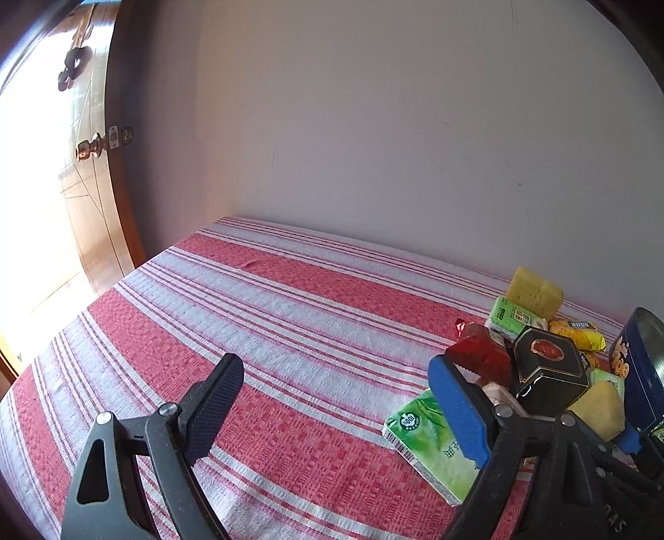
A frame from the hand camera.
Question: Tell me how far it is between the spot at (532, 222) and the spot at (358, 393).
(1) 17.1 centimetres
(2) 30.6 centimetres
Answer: (2) 30.6 centimetres

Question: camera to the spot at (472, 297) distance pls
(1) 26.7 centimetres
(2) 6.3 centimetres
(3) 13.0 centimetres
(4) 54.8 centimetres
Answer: (1) 26.7 centimetres

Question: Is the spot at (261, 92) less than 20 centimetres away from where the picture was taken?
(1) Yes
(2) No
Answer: (2) No

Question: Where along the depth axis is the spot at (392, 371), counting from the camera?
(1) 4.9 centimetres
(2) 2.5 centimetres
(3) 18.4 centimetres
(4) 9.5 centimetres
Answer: (3) 18.4 centimetres

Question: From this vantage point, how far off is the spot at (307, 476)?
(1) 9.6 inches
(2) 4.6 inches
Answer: (2) 4.6 inches

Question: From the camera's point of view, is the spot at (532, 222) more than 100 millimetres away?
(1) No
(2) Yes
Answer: (2) Yes

